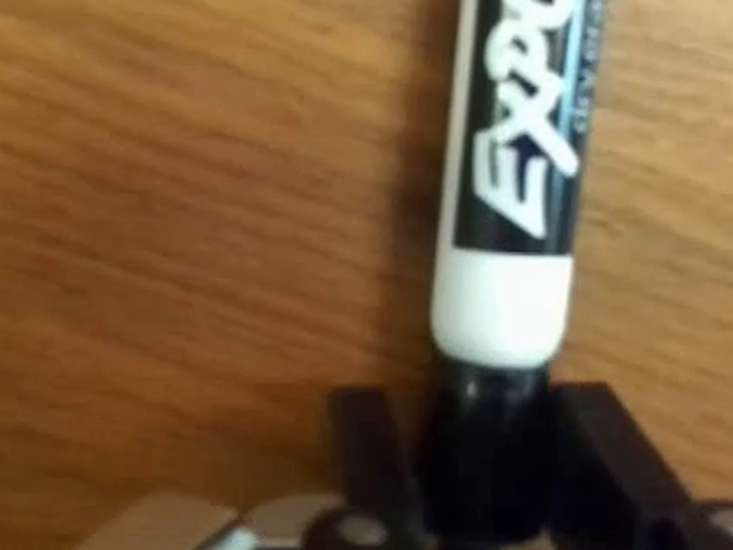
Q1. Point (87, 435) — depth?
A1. It's roughly 17.6 cm from the lens.

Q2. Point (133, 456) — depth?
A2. It's roughly 17.7 cm from the lens.

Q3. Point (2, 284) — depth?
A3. It's roughly 17.1 cm from the lens.

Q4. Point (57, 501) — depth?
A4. It's roughly 17.6 cm from the lens.

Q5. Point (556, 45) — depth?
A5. It's roughly 15.8 cm from the lens.

